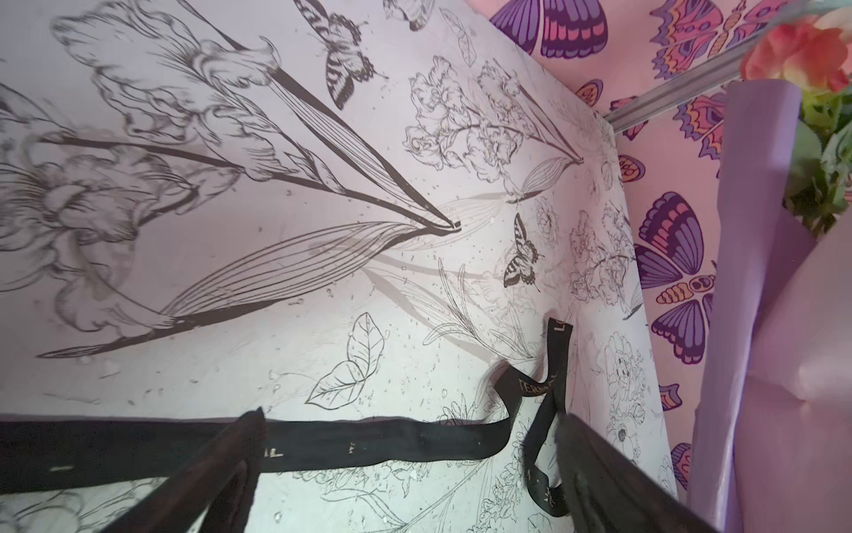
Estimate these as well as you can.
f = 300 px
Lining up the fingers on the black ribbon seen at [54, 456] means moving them 6 inches left and 1 inch down.
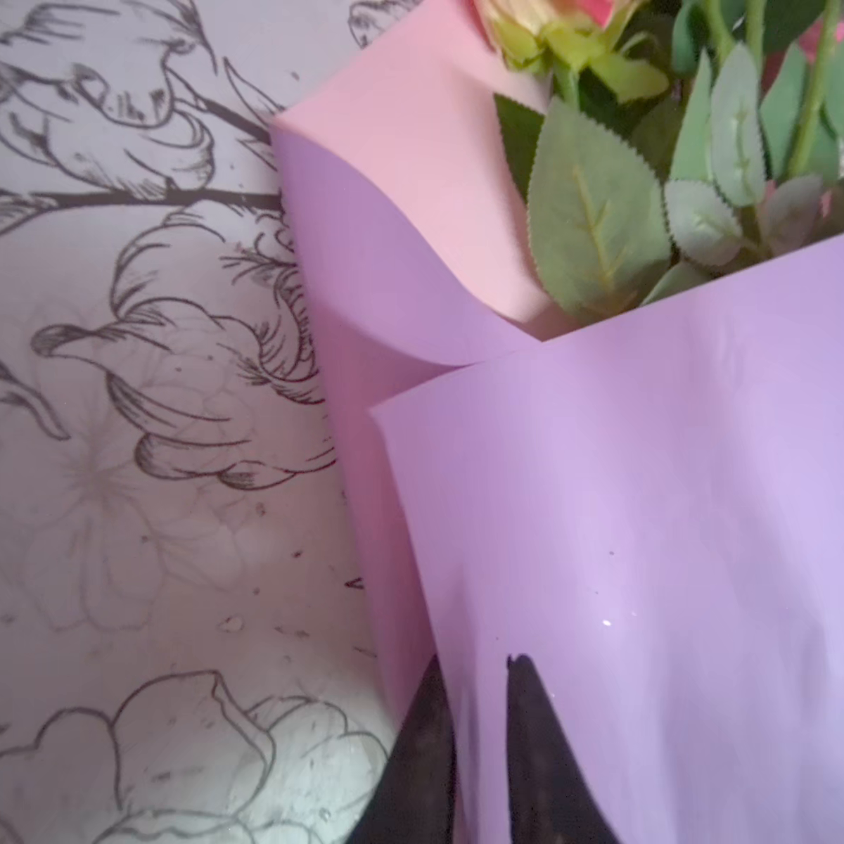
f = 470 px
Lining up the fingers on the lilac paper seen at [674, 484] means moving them 2 inches right and 0 inches up.
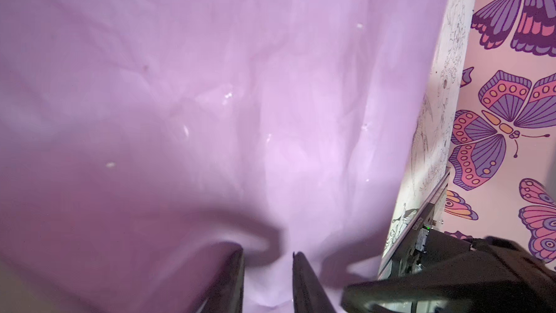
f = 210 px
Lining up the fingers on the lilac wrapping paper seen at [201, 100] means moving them 1 inch left and 3 inches up.
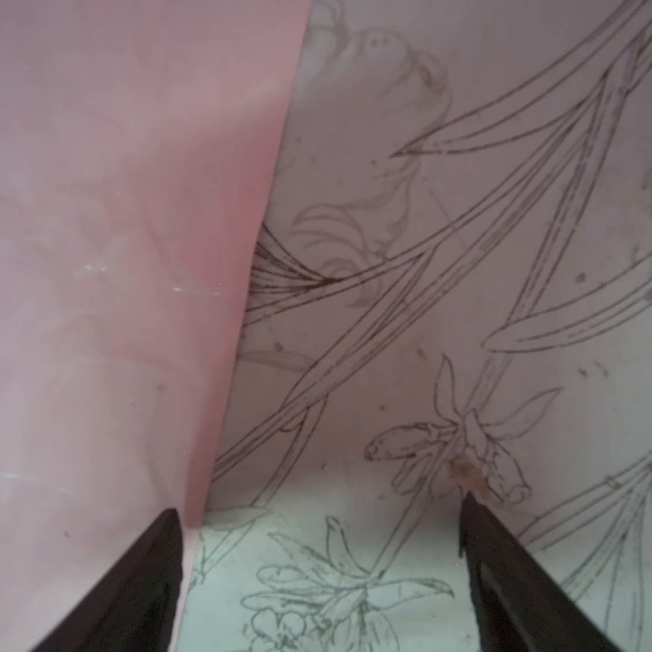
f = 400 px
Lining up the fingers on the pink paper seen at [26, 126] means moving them 2 inches left and 3 inches up.
